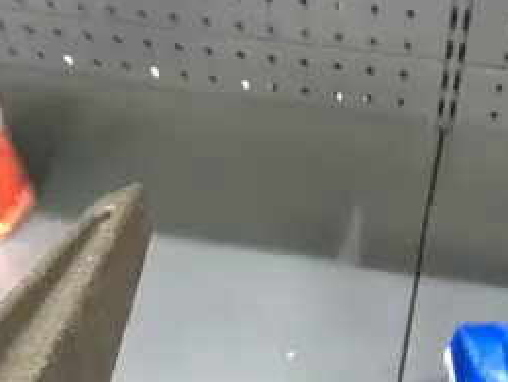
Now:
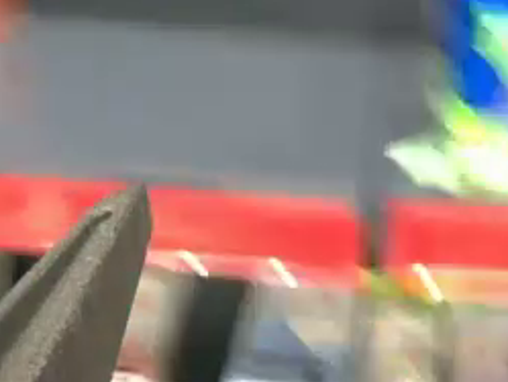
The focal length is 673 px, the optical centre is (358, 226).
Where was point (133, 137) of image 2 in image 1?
out of view
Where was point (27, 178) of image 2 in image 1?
out of view
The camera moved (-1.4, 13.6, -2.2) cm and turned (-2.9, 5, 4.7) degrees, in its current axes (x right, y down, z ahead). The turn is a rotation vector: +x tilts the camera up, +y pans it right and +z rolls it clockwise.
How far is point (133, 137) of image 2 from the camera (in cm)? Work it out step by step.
In image 1: out of view, so can't triangulate
Estimated depth ≈ 35.2 cm
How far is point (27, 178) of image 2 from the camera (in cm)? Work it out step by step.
In image 1: out of view, so can't triangulate
Estimated depth ≈ 33.1 cm
